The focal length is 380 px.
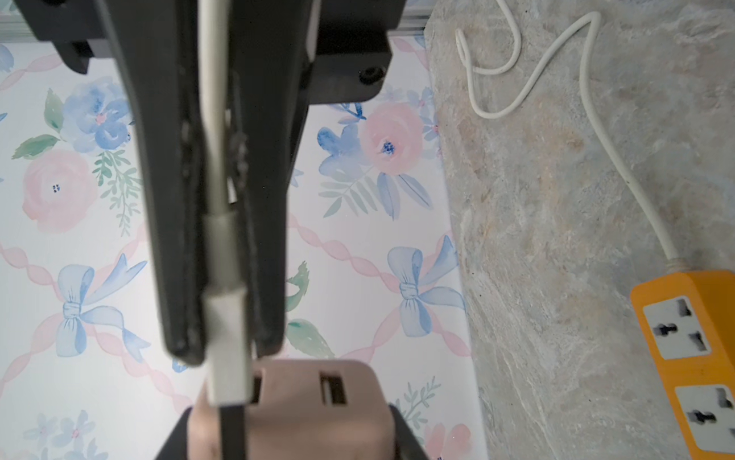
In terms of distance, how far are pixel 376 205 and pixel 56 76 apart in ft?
2.162

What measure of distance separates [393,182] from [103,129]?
1.797 feet

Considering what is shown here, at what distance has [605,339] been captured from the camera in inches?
15.66

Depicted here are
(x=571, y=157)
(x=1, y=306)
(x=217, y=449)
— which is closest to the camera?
(x=217, y=449)

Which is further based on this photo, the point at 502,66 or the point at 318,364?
the point at 502,66

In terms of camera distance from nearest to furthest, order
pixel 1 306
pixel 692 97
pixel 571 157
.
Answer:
1. pixel 692 97
2. pixel 571 157
3. pixel 1 306

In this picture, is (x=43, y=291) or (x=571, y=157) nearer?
(x=571, y=157)

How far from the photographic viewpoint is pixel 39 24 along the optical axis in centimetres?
8.3

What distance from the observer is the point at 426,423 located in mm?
639

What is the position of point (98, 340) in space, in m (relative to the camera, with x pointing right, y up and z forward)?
(-0.428, -0.167, 0.549)

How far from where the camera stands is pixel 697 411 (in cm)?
29.0

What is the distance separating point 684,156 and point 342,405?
1.115 feet

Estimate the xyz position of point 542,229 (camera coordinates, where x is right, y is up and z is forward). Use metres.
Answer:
(0.186, 0.002, 0.471)

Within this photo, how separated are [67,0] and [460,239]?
2.049 ft

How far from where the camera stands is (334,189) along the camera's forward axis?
2.301 feet

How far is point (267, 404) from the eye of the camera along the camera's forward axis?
76 mm

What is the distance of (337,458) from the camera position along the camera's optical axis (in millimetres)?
74

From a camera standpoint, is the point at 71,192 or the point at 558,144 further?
the point at 71,192

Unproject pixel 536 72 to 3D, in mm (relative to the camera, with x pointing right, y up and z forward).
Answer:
(182, 165, 462)

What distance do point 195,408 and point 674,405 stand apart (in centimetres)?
33.5

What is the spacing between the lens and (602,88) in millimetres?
383

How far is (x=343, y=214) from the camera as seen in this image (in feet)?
2.277

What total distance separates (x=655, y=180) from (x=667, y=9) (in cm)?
11.9
